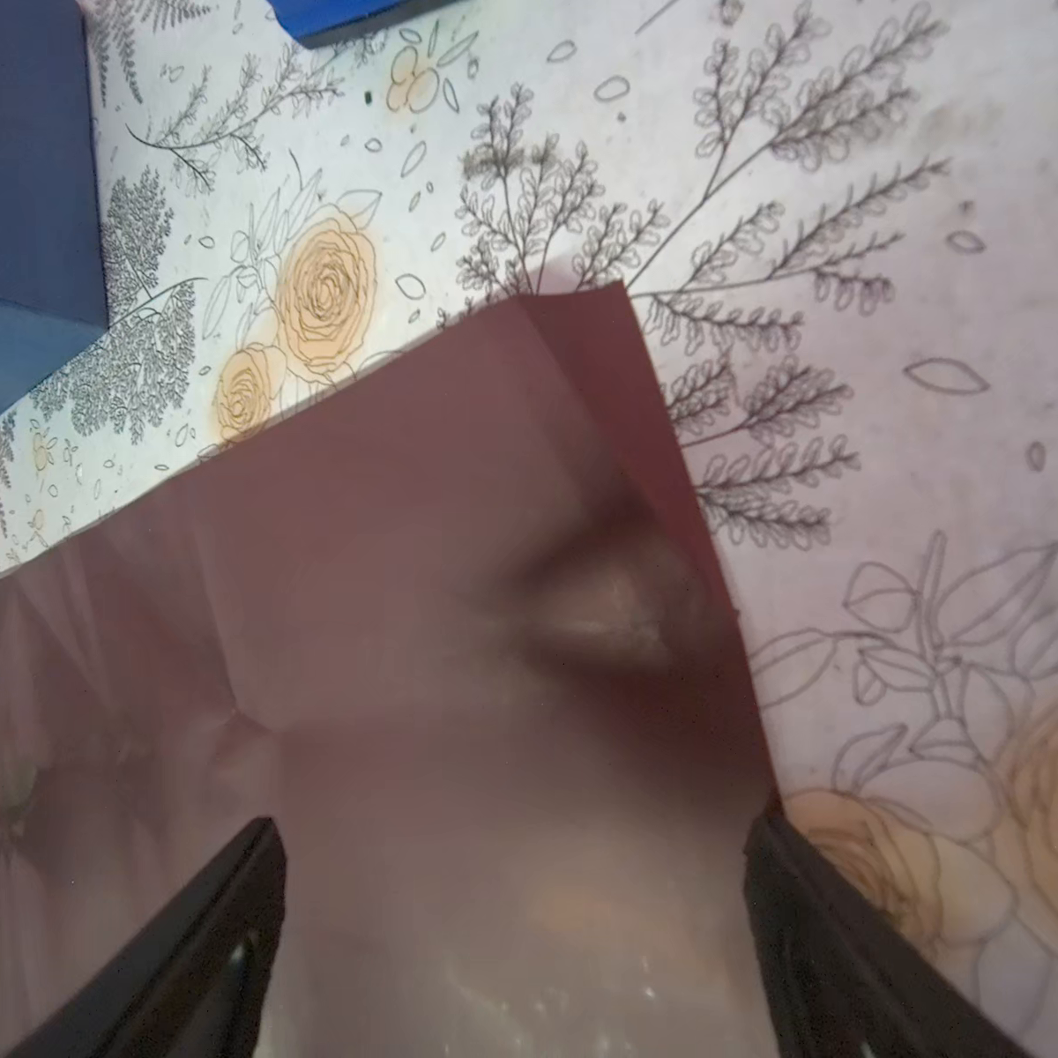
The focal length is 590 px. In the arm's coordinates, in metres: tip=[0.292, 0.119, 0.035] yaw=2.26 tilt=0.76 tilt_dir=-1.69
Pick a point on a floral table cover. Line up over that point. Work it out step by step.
Floral table cover: at (981, 240)
Spot straight below the gripper: (579, 801)
Gap right in the image: about 0.064 m
Gap up in the image: about 0.086 m
Image right, in the arm's axes = (cos(yaw), sin(yaw)) = (cos(2.26), sin(2.26)) = (-0.636, 0.772)
Image up, in the arm's axes = (-sin(yaw), cos(yaw)) = (-0.772, -0.636)
Move = gap right * image right + gap up * image up = 0.064 * (-0.636, 0.772) + 0.086 * (-0.772, -0.636) = (-0.107, -0.005) m
New position = tip + move = (0.292, 0.119) + (-0.107, -0.005) = (0.185, 0.114) m
Length of the move = sqrt((-0.107)^2 + (-0.005)^2) = 0.107 m
Lined up before the move (within 0.02 m)? 0.107 >= 0.02, so no
